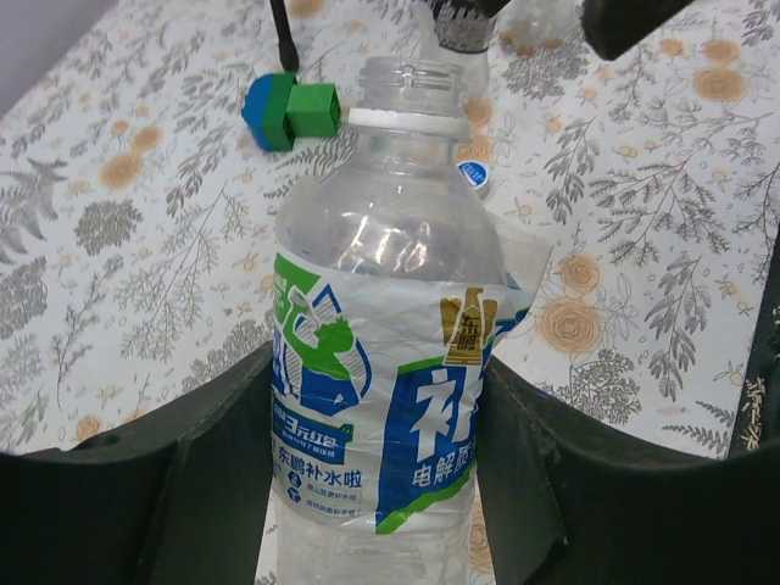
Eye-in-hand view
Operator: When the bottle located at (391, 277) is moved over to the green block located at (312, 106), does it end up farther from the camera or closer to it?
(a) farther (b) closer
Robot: (a)
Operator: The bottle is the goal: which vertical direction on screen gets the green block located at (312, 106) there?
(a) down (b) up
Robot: (a)
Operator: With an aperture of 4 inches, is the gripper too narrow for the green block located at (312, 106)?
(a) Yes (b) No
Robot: (b)
